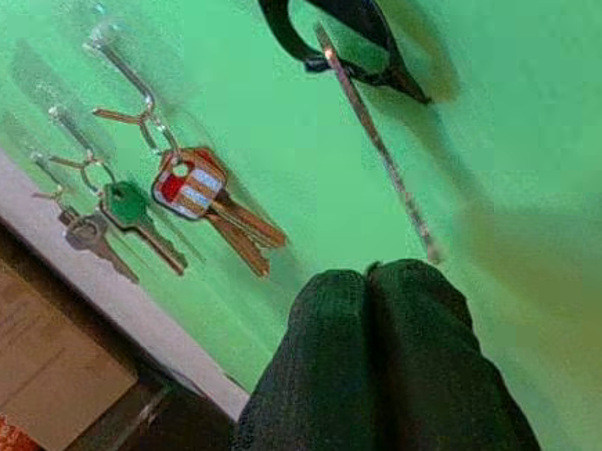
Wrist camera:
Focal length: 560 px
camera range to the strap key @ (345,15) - 8.8 centimeters
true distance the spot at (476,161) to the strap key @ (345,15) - 3.3 centimeters
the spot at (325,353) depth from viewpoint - 6.9 centimeters
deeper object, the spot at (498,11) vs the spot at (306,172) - The spot at (306,172)
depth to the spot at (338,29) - 9.6 centimeters
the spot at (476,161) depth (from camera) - 9.6 centimeters
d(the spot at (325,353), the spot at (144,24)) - 10.4 centimeters
